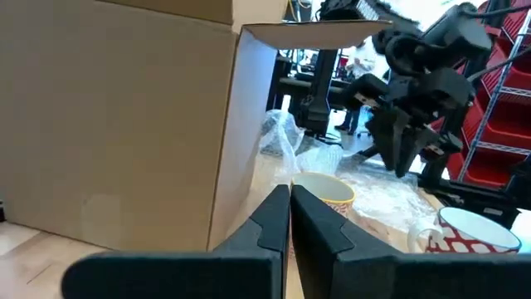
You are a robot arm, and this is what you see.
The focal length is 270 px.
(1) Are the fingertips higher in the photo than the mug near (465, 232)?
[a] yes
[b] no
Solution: a
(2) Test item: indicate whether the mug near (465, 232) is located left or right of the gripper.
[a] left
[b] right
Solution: b
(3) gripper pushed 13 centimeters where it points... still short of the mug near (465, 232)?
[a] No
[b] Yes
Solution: b
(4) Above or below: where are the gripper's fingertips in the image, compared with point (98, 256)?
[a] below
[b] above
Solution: b
